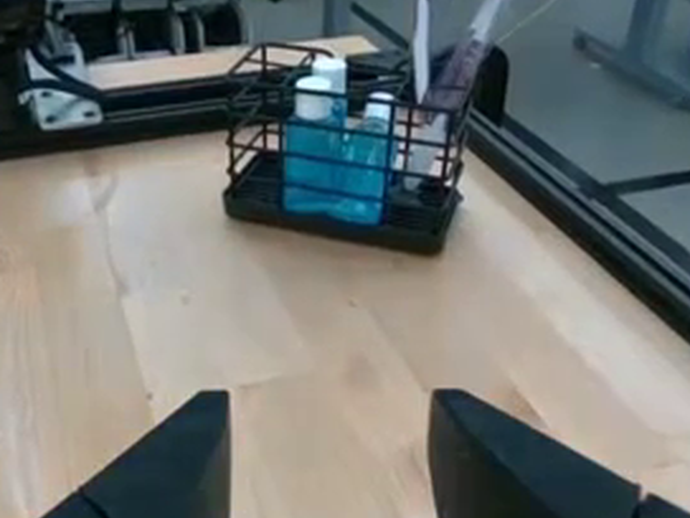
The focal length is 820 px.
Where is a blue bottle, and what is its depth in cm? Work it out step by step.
Location: (366, 148)
Edge pixels: (357, 222), (376, 94)
Span in the image = sqrt((376 - 357)^2 + (222 - 94)^2) = 129 px
Real span ≈ 8.3 cm
Distance = focal length * real span / span in the image = 820 * 8.3 / 129 = 52.8 cm
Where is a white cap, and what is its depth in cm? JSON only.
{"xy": [310, 102], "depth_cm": 51.7}
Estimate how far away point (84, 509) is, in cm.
7.0
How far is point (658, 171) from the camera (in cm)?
243.8
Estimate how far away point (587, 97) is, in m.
2.915
